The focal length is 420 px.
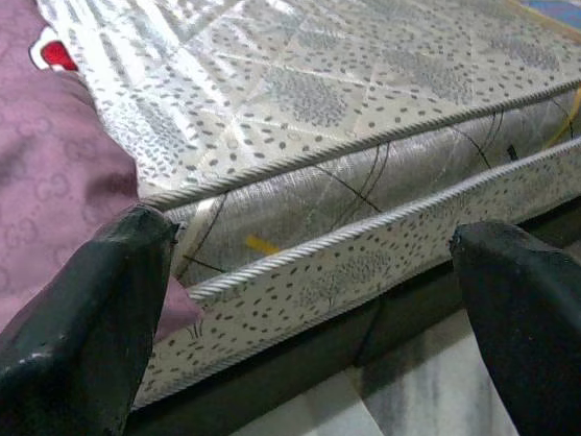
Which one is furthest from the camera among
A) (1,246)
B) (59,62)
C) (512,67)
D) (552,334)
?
(512,67)

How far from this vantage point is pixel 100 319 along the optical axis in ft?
0.205

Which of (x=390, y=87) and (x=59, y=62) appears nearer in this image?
(x=59, y=62)

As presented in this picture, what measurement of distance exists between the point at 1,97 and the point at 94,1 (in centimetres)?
35.6

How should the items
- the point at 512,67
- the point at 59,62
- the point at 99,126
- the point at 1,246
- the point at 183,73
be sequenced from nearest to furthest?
the point at 1,246
the point at 99,126
the point at 59,62
the point at 183,73
the point at 512,67

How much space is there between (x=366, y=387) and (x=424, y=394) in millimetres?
93

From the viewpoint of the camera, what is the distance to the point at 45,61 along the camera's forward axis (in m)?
0.358

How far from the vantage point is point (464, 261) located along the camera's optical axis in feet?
0.322

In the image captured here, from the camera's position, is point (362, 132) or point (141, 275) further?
point (362, 132)

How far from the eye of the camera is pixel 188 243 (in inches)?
11.77

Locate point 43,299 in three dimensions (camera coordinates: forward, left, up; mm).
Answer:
(62, 36, -12)

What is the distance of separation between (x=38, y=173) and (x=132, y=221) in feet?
0.509

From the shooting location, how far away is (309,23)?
1.745 feet

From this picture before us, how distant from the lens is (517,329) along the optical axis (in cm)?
7.6

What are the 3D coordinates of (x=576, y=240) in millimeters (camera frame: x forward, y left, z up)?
(899, -592, -46)

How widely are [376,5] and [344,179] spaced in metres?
0.374

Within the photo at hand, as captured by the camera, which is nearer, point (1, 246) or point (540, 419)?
point (540, 419)

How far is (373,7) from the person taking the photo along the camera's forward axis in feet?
1.955

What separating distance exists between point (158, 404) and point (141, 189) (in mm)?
236

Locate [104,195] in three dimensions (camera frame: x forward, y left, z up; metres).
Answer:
(0.216, 0.095, 0.012)

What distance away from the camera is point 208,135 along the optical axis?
0.350m

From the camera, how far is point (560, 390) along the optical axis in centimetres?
6.6

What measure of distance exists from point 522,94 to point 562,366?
47.5cm
